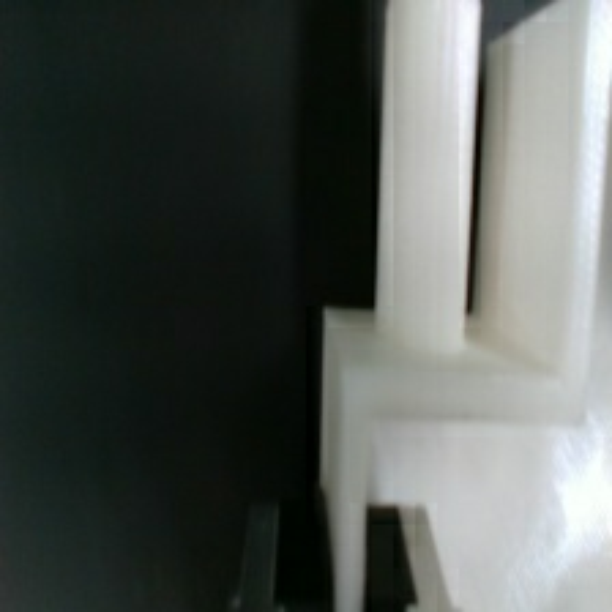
Euclidean the spot at pixel [299, 438]–the spot at pixel [217, 66] (inches): 1.8
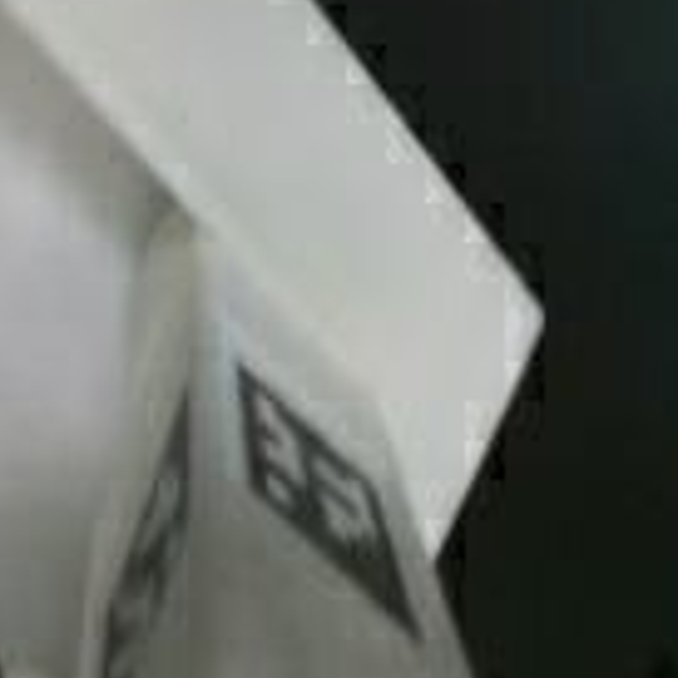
Euclidean the spot at pixel [279, 437]–the spot at pixel [541, 106] (inches): 3.5
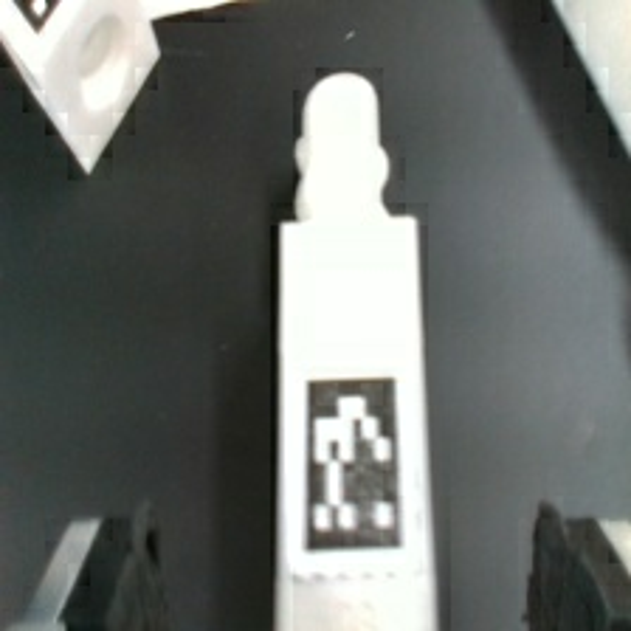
Euclidean the spot at pixel [153, 283]–the spot at pixel [508, 418] (inches): 4.0
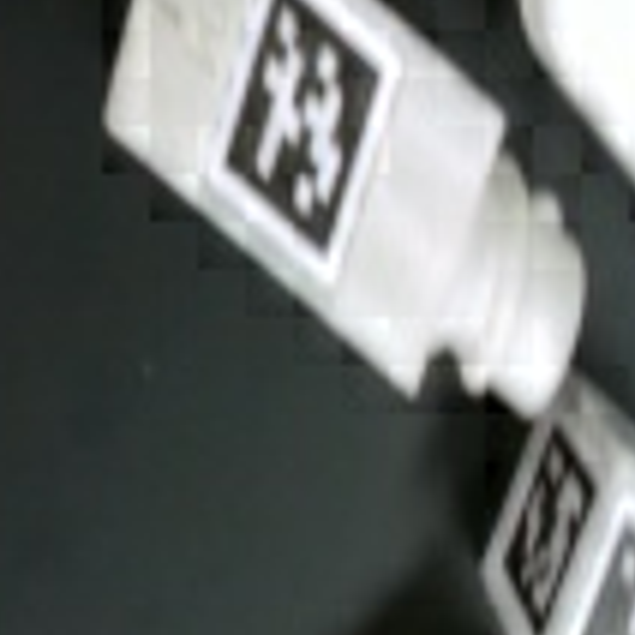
Euclidean the spot at pixel [536, 584]–the spot at pixel [290, 392] (inches): 2.1
